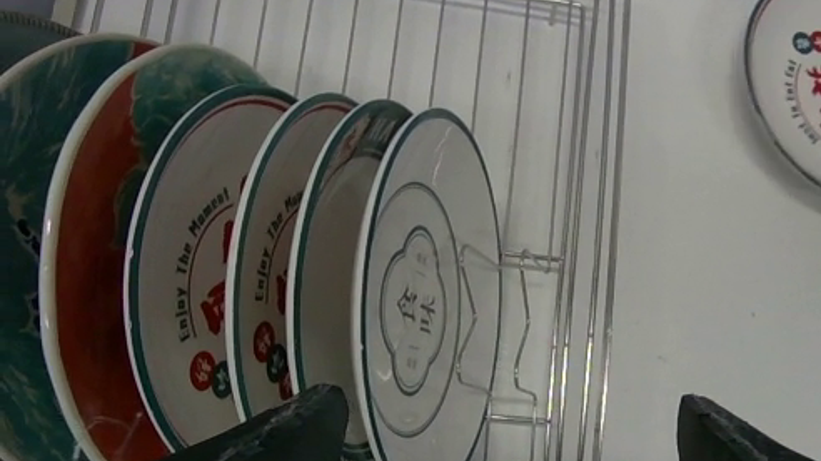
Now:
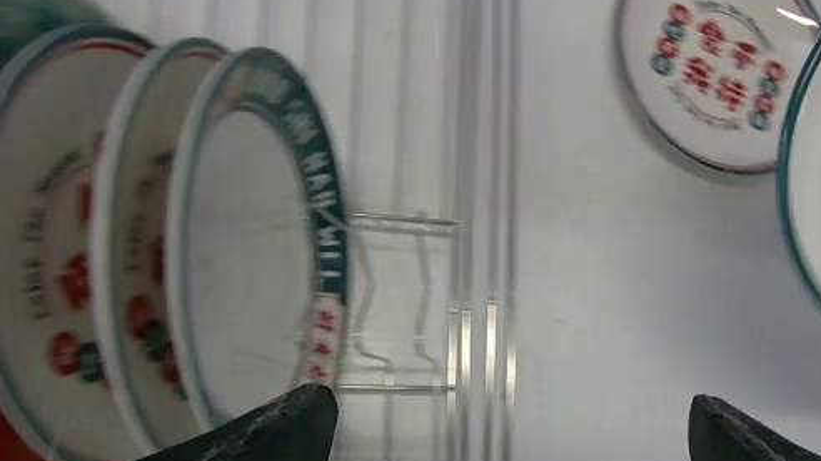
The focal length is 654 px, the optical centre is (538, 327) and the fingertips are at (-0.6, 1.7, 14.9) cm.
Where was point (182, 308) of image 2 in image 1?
[295, 334]
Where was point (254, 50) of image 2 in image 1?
[378, 102]
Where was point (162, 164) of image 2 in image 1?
[292, 205]
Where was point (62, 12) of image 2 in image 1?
[223, 75]
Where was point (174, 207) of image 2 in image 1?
[295, 244]
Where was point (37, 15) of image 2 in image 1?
[201, 79]
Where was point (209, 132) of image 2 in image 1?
[331, 177]
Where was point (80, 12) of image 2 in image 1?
[238, 74]
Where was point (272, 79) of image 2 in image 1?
[393, 128]
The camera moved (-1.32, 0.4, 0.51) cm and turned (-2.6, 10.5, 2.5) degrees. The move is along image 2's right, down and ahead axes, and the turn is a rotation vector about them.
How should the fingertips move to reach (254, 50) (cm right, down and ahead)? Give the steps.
In image 1: (378, 102)
Lens distortion: small, but the point shifts too little to triangulate reliably
Estimated depth ≈ 27.4 cm
Right of the camera ≈ -12.1 cm
Down from the camera ≈ -11.7 cm
Offset = (right, down, depth) − fingertips = (-12.1, -11.7, 27.4) − (-0.6, 1.7, 14.9) = (-11.5, -13.4, 12.5) cm
Between the fingers? no
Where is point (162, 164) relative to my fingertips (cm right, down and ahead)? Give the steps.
In image 1: (292, 205)
Lens distortion: small, but the point shifts too little to triangulate reliably
Estimated depth ≈ 24.3 cm
Right of the camera ≈ -14.2 cm
Down from the camera ≈ -6.1 cm
Offset = (right, down, depth) − fingertips = (-14.2, -6.1, 24.3) − (-0.6, 1.7, 14.9) = (-13.6, -7.8, 9.4) cm
Between the fingers? no
